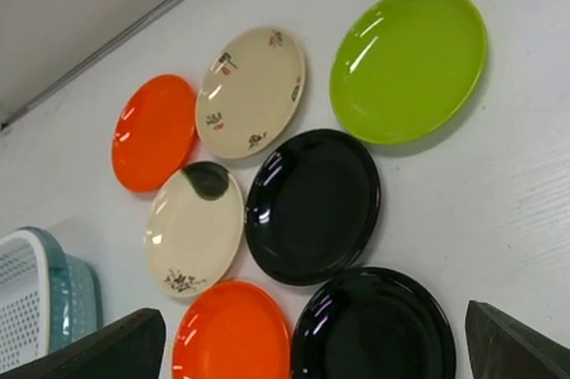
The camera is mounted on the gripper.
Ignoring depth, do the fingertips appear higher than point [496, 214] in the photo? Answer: No
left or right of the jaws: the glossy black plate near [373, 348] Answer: Right
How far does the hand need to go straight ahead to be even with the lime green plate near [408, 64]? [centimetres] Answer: About 35.0 cm
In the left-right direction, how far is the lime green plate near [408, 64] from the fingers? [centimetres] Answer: 7.5 cm right
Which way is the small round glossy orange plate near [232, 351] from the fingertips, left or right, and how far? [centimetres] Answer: 9.2 cm left
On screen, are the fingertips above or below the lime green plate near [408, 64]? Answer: Below
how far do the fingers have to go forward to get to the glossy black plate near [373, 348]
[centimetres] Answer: About 13.5 cm
